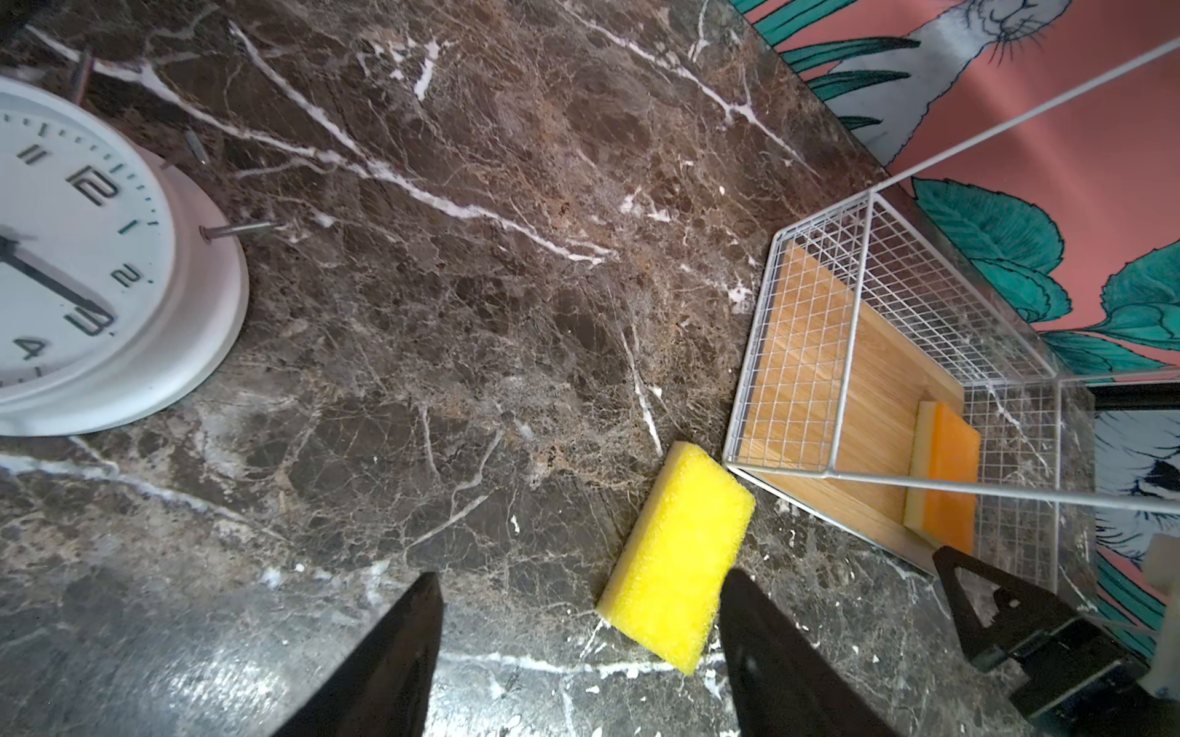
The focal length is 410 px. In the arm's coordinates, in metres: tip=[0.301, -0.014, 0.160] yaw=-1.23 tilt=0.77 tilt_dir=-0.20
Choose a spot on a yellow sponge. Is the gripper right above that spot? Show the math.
Yellow sponge: pixel (676, 561)
Going straight down, the gripper lands at: (450, 502)
Error right in the picture ~ 0.137 m
Error up in the picture ~ -0.040 m
Picture right, in the arm's axes = (cos(yaw), sin(yaw)) = (cos(-1.23), sin(-1.23)) = (0.334, -0.942)
Picture up, in the arm's axes = (-sin(yaw), cos(yaw)) = (0.942, 0.334)
Move = error right * picture right + error up * picture up = 0.137 * (0.334, -0.942) + (-0.040) * (0.942, 0.334) = (0.008, -0.142) m
Goal = tip + move = (0.301, -0.014) + (0.008, -0.142) = (0.309, -0.156) m
Length of the move = sqrt(0.008**2 + (-0.142)**2) = 0.142 m
Lined up (within 0.02 m)? 0.142 >= 0.02, so no
